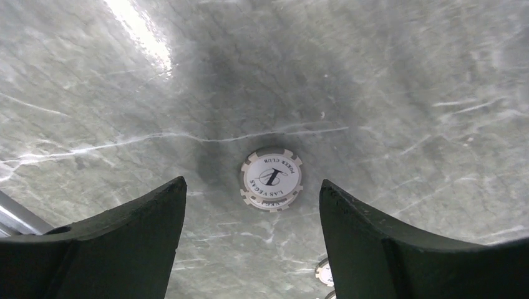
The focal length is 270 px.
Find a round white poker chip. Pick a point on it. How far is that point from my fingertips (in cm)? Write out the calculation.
Where the fingertips would meet: at (252, 182), depth ≈ 14.9 cm
Round white poker chip: at (271, 169), depth ≈ 16.1 cm
Forward = object depth − fingertip depth = 16.1 − 14.9 = 1.2 cm
Right of the fingertips ≈ 1.0 cm
Down from the fingertips ≈ -0.6 cm
Straight-line distance = √(forward² + right² + down²) = √(1.2² + 1.0² + (-0.6)²) = 1.7 cm
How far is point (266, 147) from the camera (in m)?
0.16
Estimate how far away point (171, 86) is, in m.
0.14
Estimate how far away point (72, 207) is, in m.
0.17
